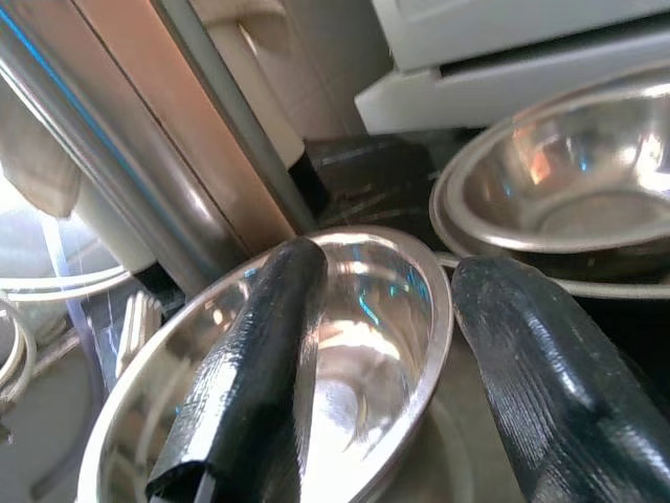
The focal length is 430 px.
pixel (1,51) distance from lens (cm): 22.0
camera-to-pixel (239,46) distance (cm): 35.6
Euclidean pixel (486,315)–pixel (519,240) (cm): 8.0
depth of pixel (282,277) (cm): 7.8
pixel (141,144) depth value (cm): 24.7
